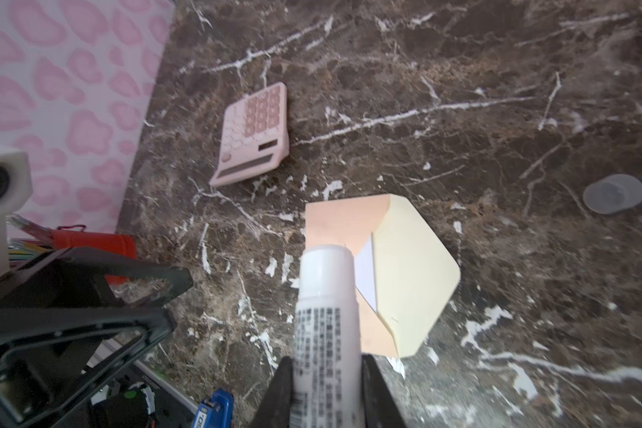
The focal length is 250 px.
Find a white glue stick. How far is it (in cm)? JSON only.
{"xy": [327, 405], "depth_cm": 7.5}
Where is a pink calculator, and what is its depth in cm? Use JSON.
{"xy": [256, 138], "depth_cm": 36.1}
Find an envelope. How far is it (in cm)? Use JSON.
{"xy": [417, 272], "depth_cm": 26.0}
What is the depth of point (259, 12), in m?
0.441
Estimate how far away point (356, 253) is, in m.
0.290
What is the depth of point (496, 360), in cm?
22.4
